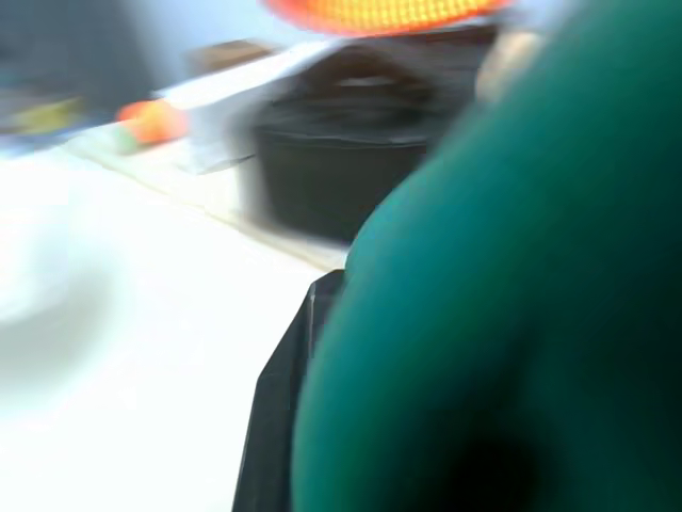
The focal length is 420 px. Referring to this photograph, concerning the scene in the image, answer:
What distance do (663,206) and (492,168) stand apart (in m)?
0.02

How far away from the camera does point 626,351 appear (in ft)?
0.18

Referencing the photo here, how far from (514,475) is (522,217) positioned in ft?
0.12

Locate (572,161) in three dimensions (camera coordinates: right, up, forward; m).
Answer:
(0.031, 0.012, 0.055)

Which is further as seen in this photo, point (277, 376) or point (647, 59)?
point (277, 376)

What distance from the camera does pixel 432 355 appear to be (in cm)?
6.0

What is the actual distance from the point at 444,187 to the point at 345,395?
1.37 inches

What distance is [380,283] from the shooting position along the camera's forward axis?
2.58 inches

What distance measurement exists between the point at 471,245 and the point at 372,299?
0.02m

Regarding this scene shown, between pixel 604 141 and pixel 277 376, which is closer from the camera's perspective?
pixel 604 141

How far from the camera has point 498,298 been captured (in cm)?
5.8

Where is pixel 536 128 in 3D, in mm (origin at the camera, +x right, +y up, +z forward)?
(28, 18, 58)

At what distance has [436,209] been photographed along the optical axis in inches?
2.53

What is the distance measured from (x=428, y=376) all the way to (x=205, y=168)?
44.6 centimetres

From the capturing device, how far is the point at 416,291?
0.06 metres

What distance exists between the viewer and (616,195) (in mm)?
53

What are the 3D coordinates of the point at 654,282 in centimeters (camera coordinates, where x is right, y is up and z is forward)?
(4.0, -0.3, 5.2)

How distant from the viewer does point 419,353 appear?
0.06 metres

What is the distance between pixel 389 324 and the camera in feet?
0.20

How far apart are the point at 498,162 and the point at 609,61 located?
0.72 inches
